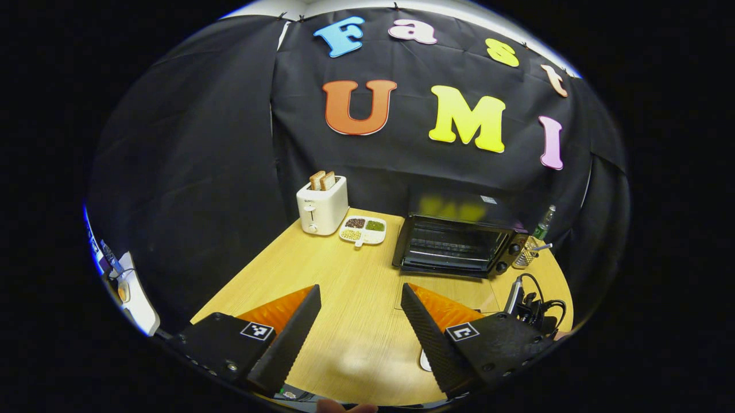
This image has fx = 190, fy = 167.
Comparing how far the pale wood counter located at (x=344, y=287) and the spot at (x=478, y=124) are from the camera, the farther is the spot at (x=478, y=124).
Depth comparison of the spot at (x=440, y=246) and the spot at (x=329, y=141): the farther is the spot at (x=329, y=141).
From the lens, the spot at (x=277, y=86) is about 591 millimeters away.
In the real scene, the spot at (x=275, y=241) and the pale wood counter located at (x=344, y=287) are separated by 290 millimeters, point to point.
The spot at (x=402, y=95) has a depth from the camera of 623 millimeters.
The estimated depth of the spot at (x=270, y=213) from the camera is 840 millimeters.
